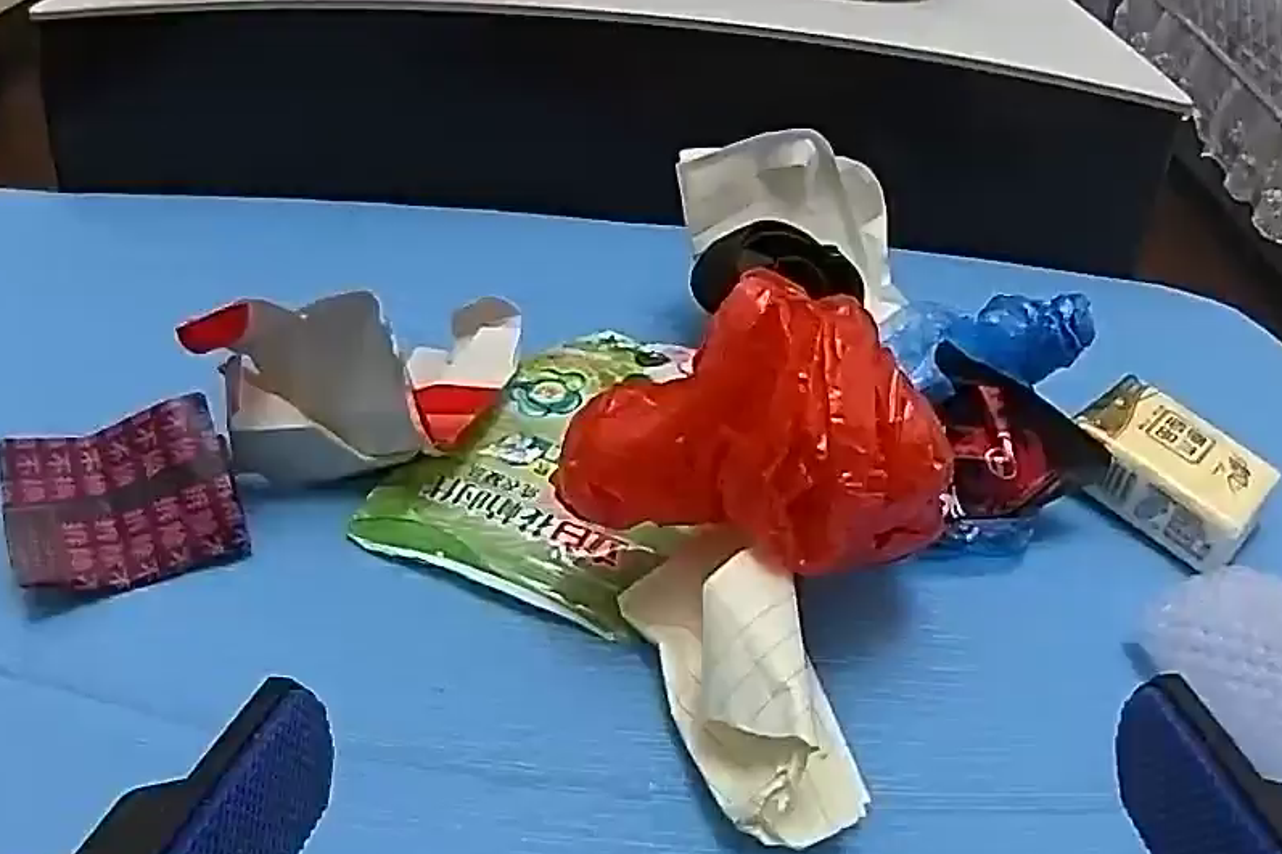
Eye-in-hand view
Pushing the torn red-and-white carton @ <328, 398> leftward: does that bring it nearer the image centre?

no

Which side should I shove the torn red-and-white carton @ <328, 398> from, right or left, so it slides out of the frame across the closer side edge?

right

